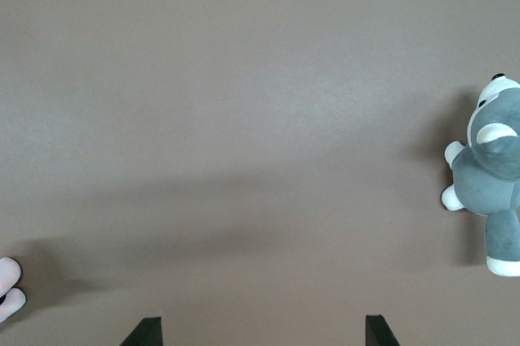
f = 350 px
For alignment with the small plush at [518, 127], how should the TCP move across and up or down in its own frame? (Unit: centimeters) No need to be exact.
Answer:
Aligning the claw with the small plush at [518, 127] in the gripper frame takes 28cm right and 11cm up.
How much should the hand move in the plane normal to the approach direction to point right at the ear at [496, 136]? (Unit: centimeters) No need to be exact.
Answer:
The alignment correction needed for the ear at [496, 136] in the tool frame is 25cm right and 10cm up.
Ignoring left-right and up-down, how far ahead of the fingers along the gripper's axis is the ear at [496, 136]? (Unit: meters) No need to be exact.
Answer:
Approximately 0.24m.
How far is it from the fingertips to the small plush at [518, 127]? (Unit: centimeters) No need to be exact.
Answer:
The fingertips are 39cm from the small plush at [518, 127].
